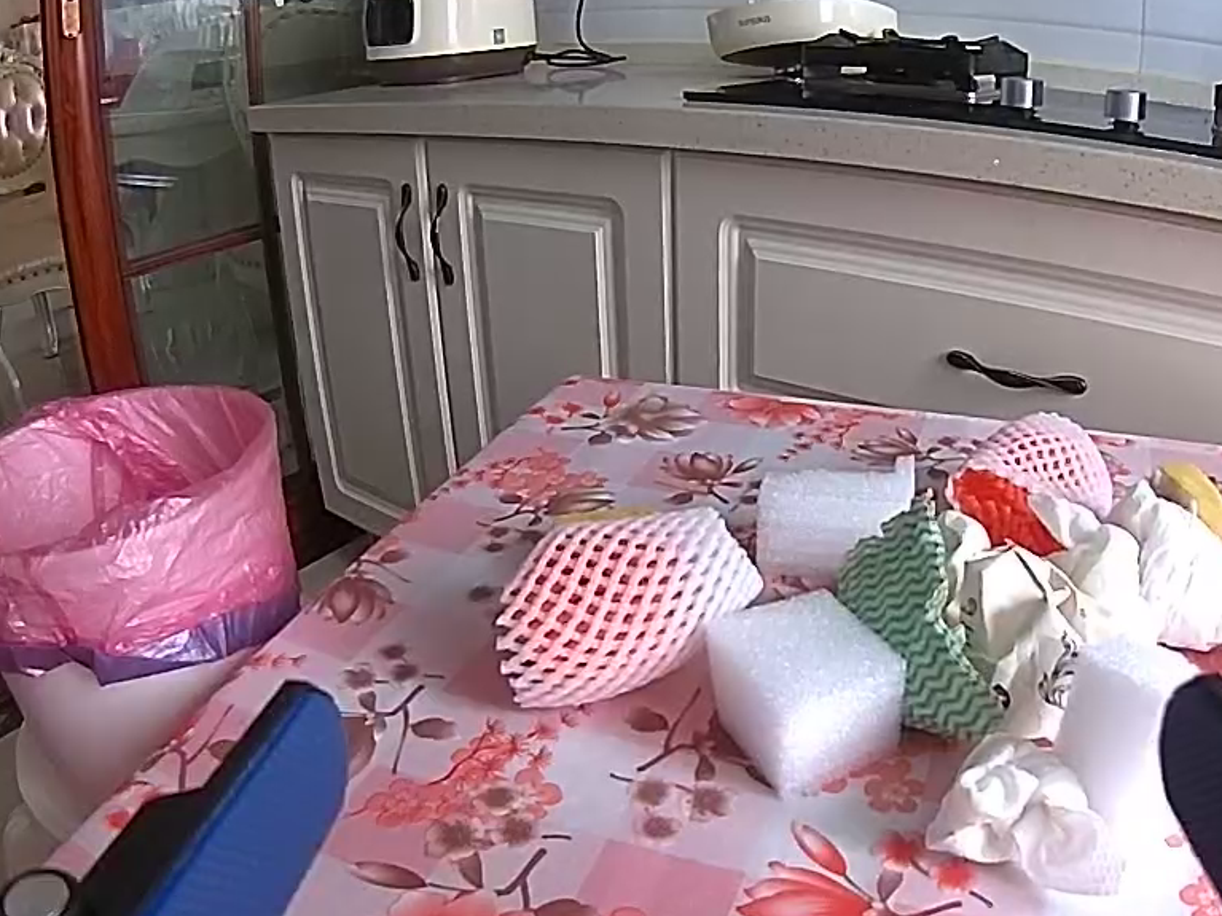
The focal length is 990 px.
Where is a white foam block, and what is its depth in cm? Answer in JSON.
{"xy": [806, 685], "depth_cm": 37.5}
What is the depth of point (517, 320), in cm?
115.5
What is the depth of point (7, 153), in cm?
265.7
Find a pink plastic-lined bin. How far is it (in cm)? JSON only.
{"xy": [107, 548], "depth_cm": 40.0}
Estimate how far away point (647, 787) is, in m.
0.387
